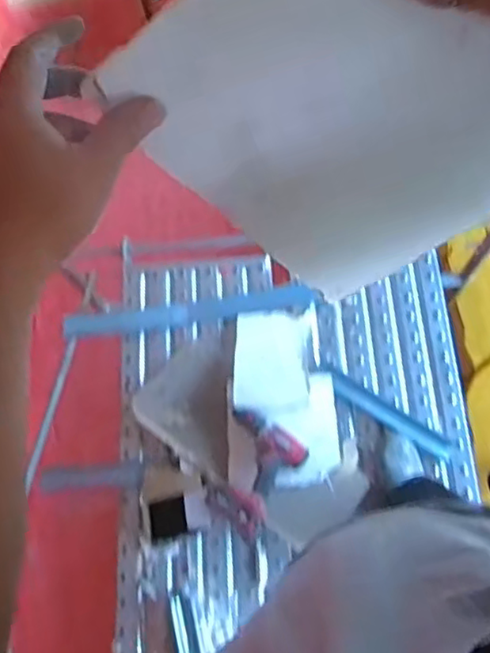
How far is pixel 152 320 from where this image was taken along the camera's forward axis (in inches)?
60.75

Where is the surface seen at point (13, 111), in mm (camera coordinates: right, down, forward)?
(-123, -114, 329)

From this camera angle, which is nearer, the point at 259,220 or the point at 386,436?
the point at 259,220

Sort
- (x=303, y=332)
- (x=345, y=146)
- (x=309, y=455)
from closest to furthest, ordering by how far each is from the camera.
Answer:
(x=345, y=146)
(x=309, y=455)
(x=303, y=332)

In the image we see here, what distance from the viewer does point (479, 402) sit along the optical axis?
2.78 metres

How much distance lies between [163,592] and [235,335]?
576 millimetres

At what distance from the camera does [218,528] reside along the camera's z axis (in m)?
1.38

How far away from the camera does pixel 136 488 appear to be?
145.9cm

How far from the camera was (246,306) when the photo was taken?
152.7 cm

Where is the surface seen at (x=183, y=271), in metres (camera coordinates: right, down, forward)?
(-0.153, -0.140, 1.561)

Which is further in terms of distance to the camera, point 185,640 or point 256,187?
point 185,640

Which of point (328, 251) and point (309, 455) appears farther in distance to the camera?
point (309, 455)

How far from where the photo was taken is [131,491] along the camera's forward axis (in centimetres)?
145.4

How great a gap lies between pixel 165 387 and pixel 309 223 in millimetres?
1090

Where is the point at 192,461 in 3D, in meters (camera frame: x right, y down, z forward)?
(-0.114, 0.297, 1.429)

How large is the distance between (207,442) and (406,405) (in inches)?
18.24

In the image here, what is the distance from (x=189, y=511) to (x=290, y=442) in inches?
10.22

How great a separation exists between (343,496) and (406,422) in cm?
22.9

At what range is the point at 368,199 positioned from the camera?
16.91 inches

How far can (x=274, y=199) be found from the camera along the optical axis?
417 millimetres

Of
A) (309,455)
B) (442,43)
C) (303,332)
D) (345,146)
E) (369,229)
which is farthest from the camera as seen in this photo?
(303,332)

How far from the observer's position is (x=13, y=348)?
34.7cm

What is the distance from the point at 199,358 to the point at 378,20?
1.22 metres
